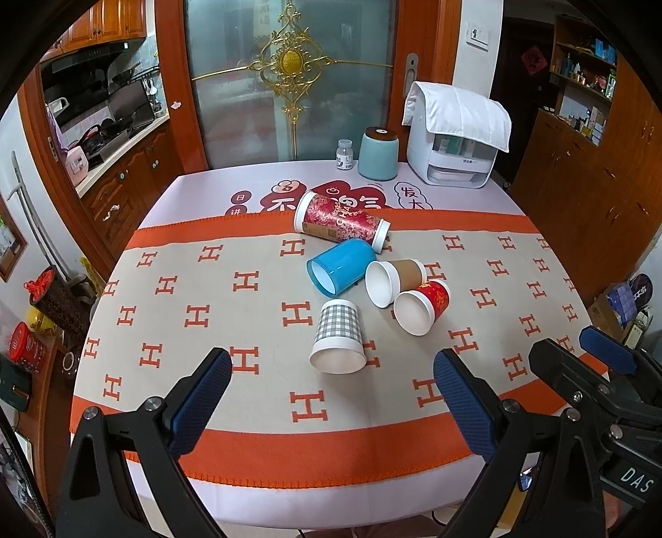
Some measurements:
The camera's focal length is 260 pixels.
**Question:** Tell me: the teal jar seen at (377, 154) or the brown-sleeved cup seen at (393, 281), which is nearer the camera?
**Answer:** the brown-sleeved cup

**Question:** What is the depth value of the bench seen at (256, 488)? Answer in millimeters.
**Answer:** 237 mm

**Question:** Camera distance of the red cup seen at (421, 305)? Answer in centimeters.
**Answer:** 35.4 cm

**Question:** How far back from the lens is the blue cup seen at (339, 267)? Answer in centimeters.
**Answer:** 39.6 cm

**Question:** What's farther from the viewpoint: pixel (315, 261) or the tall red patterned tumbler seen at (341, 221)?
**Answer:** the tall red patterned tumbler seen at (341, 221)

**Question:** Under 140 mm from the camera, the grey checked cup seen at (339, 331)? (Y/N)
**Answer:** N

